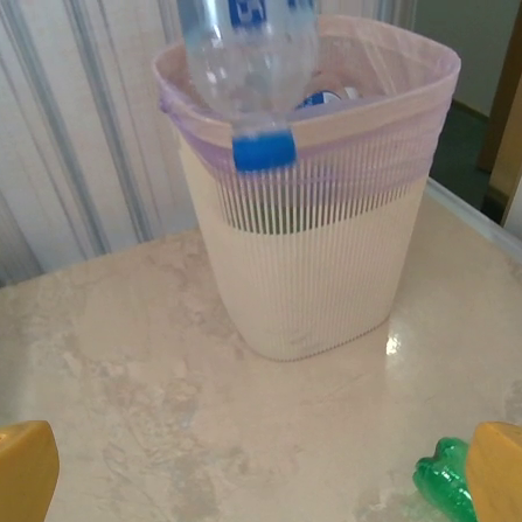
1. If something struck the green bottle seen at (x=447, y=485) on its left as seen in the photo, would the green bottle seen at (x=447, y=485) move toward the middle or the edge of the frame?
The edge
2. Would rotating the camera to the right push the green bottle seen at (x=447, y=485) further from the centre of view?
No
